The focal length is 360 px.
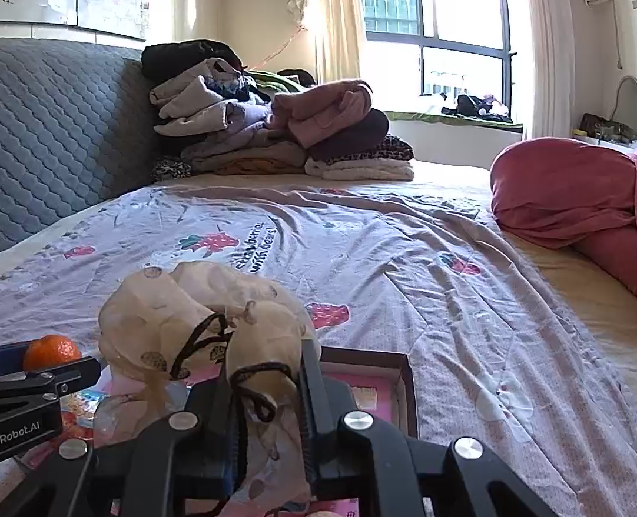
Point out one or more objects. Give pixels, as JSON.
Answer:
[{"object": "mesh drawstring bag", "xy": [205, 318]}]

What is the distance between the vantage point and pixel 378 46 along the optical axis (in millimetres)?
2958

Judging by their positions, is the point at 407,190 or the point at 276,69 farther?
the point at 276,69

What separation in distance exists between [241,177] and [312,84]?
1690 millimetres

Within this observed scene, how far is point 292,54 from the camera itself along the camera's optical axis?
2.443 meters

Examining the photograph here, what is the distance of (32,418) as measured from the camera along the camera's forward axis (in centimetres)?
10.2

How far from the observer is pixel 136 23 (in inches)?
54.71

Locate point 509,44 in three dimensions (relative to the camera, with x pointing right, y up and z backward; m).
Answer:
(1.947, 2.057, -2.723)

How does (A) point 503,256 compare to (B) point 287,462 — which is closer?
(B) point 287,462

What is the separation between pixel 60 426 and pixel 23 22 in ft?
4.628

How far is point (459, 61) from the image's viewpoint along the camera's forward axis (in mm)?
2936

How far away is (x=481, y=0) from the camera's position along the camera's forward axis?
2629 mm

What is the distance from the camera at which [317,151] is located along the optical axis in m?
1.210

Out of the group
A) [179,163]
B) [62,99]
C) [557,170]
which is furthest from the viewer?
[179,163]

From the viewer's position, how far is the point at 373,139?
1.189 m

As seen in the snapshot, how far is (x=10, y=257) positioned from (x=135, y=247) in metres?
0.319

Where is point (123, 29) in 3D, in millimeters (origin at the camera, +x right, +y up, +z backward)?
(-905, 1132, -1307)

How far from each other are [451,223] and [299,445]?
72.6 cm
